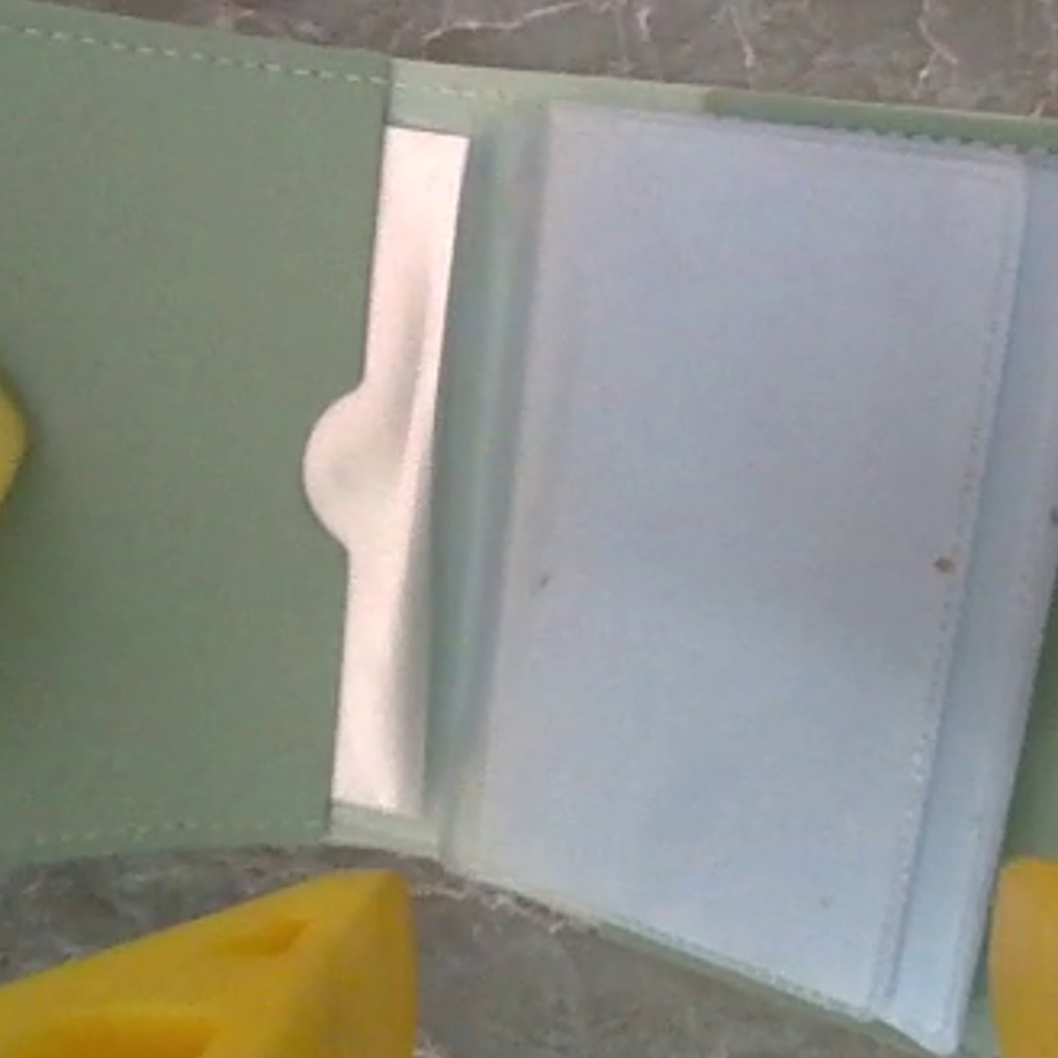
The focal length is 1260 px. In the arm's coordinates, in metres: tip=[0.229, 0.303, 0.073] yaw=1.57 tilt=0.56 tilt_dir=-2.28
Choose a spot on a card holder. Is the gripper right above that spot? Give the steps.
Card holder: at (744, 554)
Going straight down, the gripper lands at: (891, 723)
Offset right in the picture ≈ -0.016 m
Offset up in the picture ≈ 0.018 m
Picture right, in the arm's axes = (cos(yaw), sin(yaw)) = (cos(1.57), sin(1.57)) = (0.001, 1.000)
Picture up, in the arm's axes = (-sin(yaw), cos(yaw)) = (-1.000, 0.001)
Move = offset right * picture right + offset up * picture up = -0.016 * (0.001, 1.000) + 0.018 * (-1.000, 0.001) = (-0.018, -0.016) m
Goal = tip + move = (0.229, 0.303) + (-0.018, -0.016) = (0.211, 0.287) m
Length of the move = sqrt((-0.018)^2 + (-0.016)^2) = 0.024 m
Lined up (within 0.02 m)? 0.024 >= 0.02, so no
